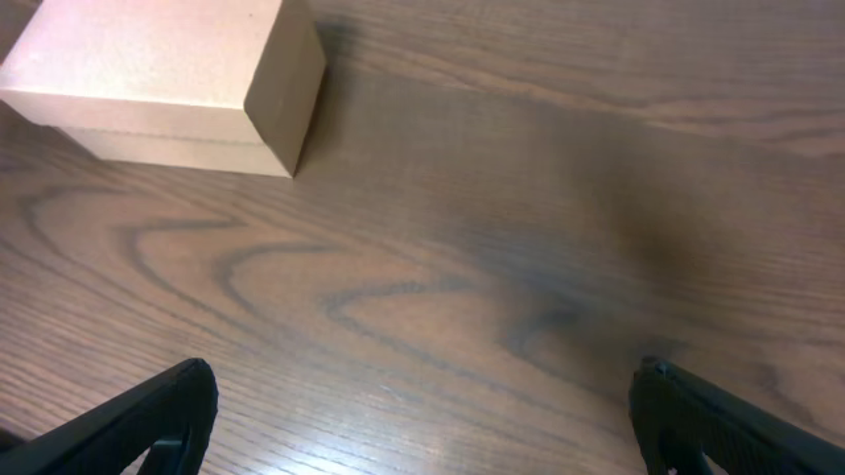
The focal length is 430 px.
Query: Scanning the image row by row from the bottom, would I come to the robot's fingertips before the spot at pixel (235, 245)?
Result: yes
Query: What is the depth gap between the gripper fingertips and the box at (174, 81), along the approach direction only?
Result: 23.2 centimeters
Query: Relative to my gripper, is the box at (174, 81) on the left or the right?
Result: left
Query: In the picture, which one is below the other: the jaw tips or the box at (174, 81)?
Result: the jaw tips
